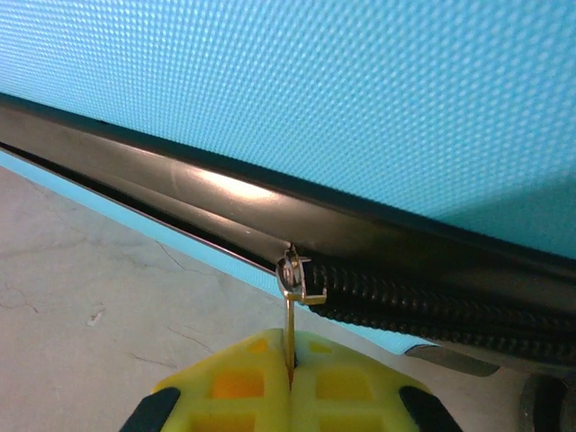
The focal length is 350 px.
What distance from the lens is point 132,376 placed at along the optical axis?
17.2 cm

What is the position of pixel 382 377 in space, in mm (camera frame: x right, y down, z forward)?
(19, 31, 67)

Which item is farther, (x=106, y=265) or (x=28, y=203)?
(x=28, y=203)

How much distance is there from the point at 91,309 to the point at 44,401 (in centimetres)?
4.7

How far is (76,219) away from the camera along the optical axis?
22.9 cm

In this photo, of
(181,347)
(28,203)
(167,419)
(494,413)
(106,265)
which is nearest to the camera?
(167,419)

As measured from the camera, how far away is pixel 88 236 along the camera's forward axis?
22.0 centimetres

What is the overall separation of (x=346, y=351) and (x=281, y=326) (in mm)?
97

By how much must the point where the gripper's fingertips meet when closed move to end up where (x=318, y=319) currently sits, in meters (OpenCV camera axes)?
(0.015, 0.014, 0.078)

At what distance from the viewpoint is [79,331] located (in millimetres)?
189

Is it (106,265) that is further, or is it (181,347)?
(106,265)

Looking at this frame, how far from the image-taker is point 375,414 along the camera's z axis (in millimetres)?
58

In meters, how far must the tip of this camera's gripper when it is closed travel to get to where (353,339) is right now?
0.080

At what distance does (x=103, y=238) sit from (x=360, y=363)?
193mm

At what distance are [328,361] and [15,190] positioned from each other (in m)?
0.274

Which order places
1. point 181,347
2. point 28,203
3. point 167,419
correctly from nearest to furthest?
point 167,419
point 181,347
point 28,203

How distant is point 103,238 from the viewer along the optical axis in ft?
0.713

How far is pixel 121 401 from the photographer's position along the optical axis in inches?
6.56

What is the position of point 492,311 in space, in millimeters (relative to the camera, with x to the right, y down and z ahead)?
(43, 19, 71)

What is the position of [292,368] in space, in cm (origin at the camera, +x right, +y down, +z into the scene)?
(0.2, 3.1, 7.1)

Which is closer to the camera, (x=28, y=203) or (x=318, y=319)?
(x=318, y=319)

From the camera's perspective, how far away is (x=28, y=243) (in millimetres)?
225

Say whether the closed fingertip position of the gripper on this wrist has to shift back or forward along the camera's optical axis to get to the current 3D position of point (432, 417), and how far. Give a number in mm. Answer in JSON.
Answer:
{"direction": "back", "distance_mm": 37}

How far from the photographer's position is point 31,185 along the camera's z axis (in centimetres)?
25.2

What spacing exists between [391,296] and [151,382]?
142mm

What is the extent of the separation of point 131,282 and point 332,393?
0.520 feet

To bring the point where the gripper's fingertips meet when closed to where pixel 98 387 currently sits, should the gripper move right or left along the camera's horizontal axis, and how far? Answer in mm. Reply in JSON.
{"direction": "left", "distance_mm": 92}
